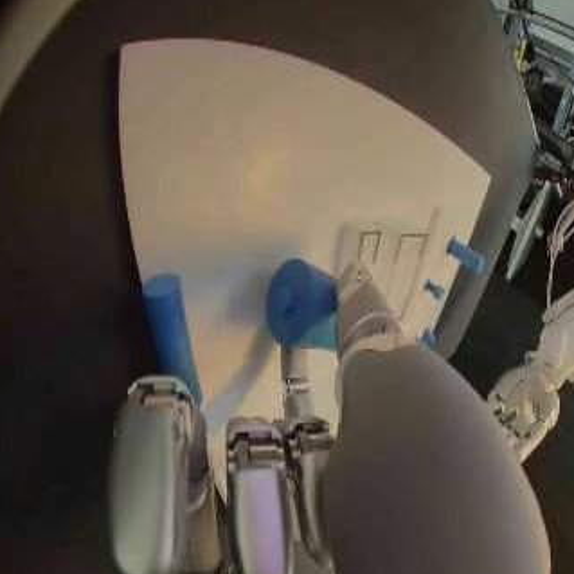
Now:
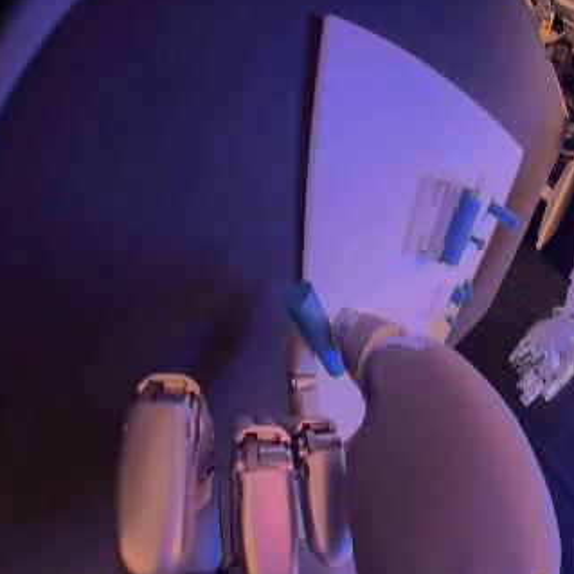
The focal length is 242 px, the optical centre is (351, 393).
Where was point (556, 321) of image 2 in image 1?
[529, 369]
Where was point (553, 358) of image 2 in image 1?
[527, 413]
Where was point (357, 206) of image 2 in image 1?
[238, 282]
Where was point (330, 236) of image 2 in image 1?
[202, 330]
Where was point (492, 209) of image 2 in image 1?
[452, 250]
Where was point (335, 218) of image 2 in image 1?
[205, 306]
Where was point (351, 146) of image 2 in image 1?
[210, 205]
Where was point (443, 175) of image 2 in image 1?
[378, 218]
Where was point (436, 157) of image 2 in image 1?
[364, 196]
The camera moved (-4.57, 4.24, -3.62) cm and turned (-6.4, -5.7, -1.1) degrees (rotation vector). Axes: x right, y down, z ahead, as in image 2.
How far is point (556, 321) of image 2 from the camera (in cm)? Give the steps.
Match in image 1: (529, 369)
Lens distortion: too large to triangulate
Depth ≈ 32.3 cm
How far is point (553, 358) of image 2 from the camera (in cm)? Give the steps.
Match in image 1: (527, 413)
Lens distortion: too large to triangulate
Depth ≈ 30.5 cm
